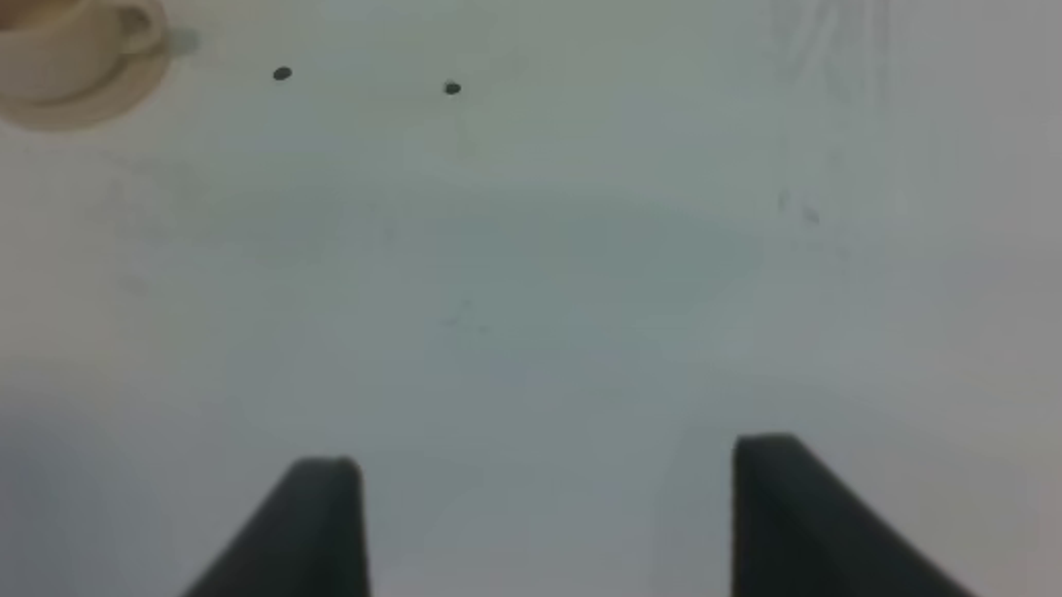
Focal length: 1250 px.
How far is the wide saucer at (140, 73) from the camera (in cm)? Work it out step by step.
Real size ≈ 5.7 cm
Edges: (0, 116), (160, 77)
Size in the image = √((160 - 0)² + (116 - 77)²) = 165 px
Depth = focal length × real size / size in the image = 1250 × 5.7 / 165 = 43.2 cm
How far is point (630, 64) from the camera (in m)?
0.469
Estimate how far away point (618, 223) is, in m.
0.424
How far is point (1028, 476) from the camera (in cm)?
36.6
